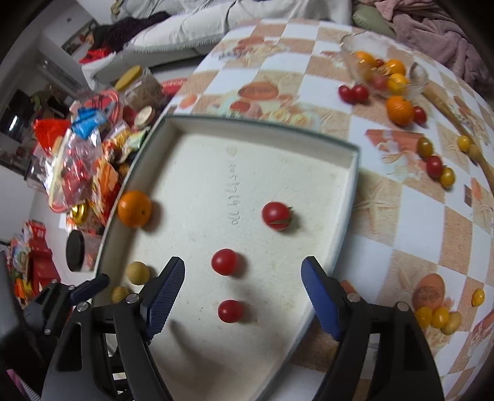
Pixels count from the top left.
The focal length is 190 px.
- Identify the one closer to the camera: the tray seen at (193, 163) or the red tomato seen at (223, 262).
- The red tomato, it seems.
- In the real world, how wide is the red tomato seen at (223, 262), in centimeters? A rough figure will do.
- The red tomato seen at (223, 262): about 2 cm.
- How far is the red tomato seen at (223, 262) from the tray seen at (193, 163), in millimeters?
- Somewhere around 113 mm.
